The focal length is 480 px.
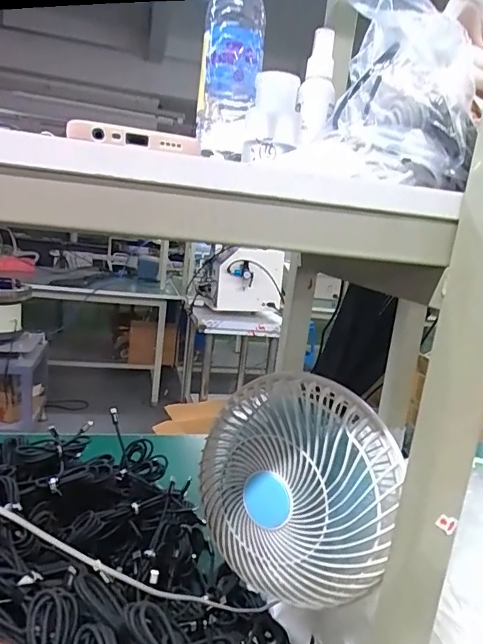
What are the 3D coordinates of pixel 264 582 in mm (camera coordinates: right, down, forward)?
(21, 241, 441)

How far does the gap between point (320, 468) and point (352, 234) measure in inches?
8.02

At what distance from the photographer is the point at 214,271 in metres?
2.50

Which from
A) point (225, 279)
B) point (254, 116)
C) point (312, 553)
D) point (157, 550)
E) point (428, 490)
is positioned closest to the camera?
point (428, 490)

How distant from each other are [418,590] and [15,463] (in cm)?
50.7

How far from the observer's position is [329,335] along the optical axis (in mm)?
810

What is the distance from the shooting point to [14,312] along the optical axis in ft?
7.49

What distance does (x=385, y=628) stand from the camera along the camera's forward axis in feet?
1.26

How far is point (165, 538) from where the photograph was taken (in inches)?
23.00

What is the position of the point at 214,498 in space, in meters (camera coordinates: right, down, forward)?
(-0.026, 0.173, 0.466)

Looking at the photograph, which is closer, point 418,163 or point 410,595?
point 418,163

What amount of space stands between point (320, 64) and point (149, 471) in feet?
1.94

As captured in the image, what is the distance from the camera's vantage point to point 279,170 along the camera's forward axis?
472 millimetres

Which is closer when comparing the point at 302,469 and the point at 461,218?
the point at 461,218

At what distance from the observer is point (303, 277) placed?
61.6cm

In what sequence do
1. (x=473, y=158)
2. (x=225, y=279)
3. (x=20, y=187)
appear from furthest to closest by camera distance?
(x=225, y=279)
(x=473, y=158)
(x=20, y=187)

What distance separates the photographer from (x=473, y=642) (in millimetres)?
358

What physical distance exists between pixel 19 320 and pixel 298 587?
226.8 centimetres

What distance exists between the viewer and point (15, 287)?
2.15 metres

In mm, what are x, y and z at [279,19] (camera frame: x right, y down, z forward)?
(39, -309, 489)

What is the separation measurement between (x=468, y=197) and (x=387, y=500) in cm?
24.1

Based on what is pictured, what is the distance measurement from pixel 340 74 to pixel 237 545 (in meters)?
0.47

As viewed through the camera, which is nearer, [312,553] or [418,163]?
[418,163]
